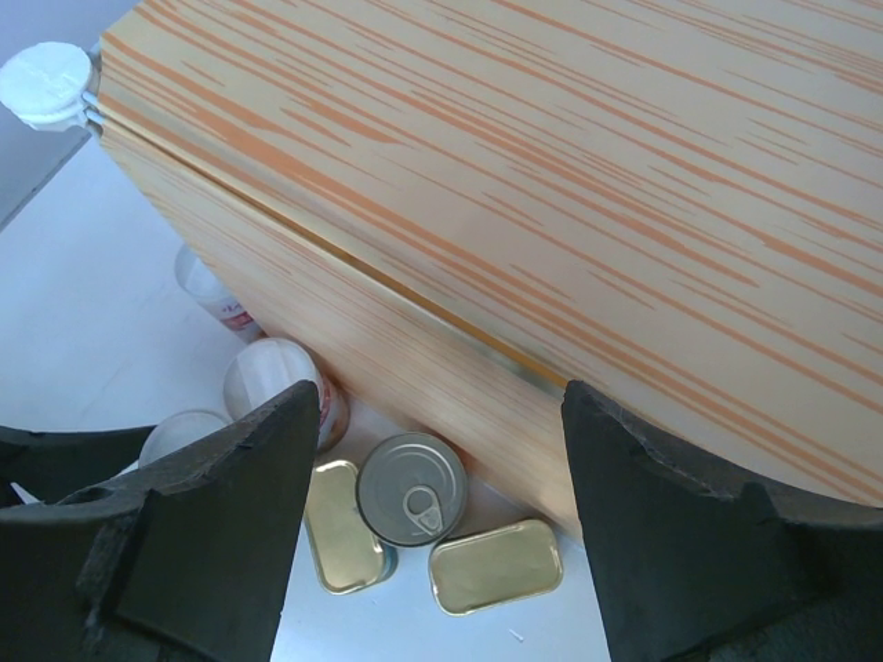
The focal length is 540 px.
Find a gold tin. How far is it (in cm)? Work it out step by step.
Location: (507, 564)
Endpoints: (432, 584), (558, 550)
Apparent span = √((558 - 432)² + (584 - 550)²) = 131 px
Actual span ≈ 9.4 cm
Distance from the camera = focal length × actual span / apparent span = 540 × 9.4 / 131 = 38.7 cm
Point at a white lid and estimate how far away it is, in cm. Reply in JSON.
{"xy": [44, 82], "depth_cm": 20.5}
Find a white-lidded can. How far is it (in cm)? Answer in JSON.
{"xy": [197, 282], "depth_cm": 40.3}
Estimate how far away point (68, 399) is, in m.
0.50
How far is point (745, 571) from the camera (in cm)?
6.0
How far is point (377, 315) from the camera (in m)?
0.21
